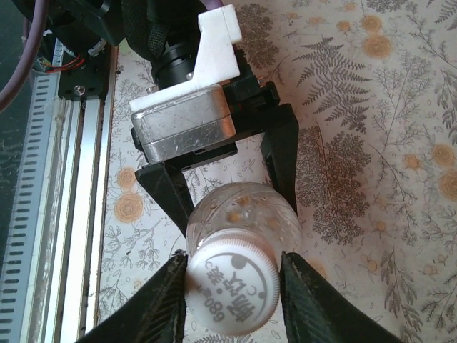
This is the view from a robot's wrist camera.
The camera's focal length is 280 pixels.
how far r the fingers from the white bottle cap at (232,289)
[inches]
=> 0.4
